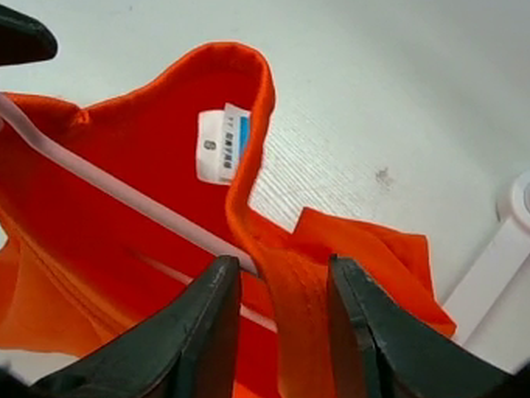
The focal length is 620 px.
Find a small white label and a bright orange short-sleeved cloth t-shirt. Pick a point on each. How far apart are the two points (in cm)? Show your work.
Small white label: at (223, 129), depth ≈ 18.6 cm
Bright orange short-sleeved cloth t-shirt: at (86, 235), depth ≈ 17.2 cm
Difference across the image ≈ 4.8 cm
Depth difference = 18.6 - 17.2 = 1.4 cm
Total distance = sqrt(difference across the image^2 + depth difference^2) = sqrt(4.8^2 + 1.4^2) = 5.0 cm
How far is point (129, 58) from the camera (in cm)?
56.5
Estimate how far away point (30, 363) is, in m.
0.475
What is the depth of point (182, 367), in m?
0.080
